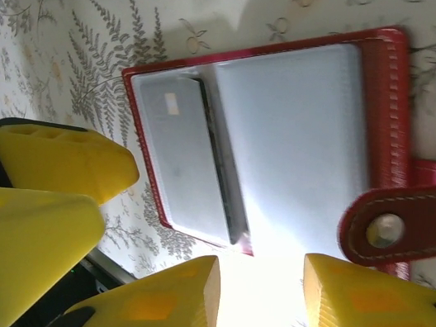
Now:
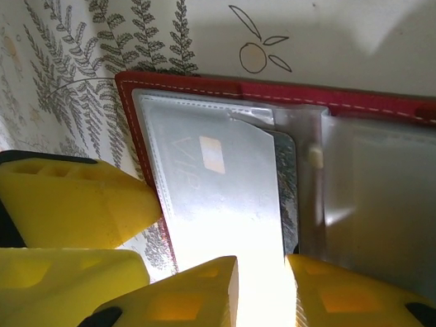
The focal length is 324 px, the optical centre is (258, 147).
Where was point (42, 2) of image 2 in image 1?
[81, 34]
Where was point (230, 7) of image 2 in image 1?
[179, 19]
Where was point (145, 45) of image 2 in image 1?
[140, 50]
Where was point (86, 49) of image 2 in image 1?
[106, 59]
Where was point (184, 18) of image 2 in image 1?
[159, 29]
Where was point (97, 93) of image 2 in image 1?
[112, 89]
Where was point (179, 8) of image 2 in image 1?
[157, 24]
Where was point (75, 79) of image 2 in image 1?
[99, 83]
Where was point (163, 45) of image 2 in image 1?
[149, 47]
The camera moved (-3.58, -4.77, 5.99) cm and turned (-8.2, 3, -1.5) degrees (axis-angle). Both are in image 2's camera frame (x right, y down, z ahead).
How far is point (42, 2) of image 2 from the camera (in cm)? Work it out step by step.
Same point in image 1: (81, 34)
Lens distortion: small
With the camera's turn undone = (81, 34) rotated by (8.2, -3, 1.5) degrees = (49, -31)
Disparity in y = -31 − 2 = -33 px
Pixels from centre = -31 − 147 = -178 px
Depth = (focal length × move down − pixels from centre × move ahead) ÷ disparity = (324 × (-4.77) − (-178) × 5.99) ÷ (-33) = (-1545.48 − (-1066.22)) ÷ (-33) = -479.26 ÷ (-33) = 14.5 cm
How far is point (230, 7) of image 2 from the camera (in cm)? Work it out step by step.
Same point in image 1: (179, 19)
Lens distortion: small
With the camera's turn undone = (179, 19) rotated by (8.2, -3, 1.5) degrees = (159, -43)
Disparity in x = 159 − 230 = -71 px
Pixels from centre = 159 − 258 = -99 px
Depth = (focal length × move right − pixels from centre × move ahead) ÷ disparity = (324 × (-3.58) − (-99) × 5.99) ÷ (-71) = (-1159.92 − (-593.01)) ÷ (-71) = -566.91 ÷ (-71) = 8.0 cm
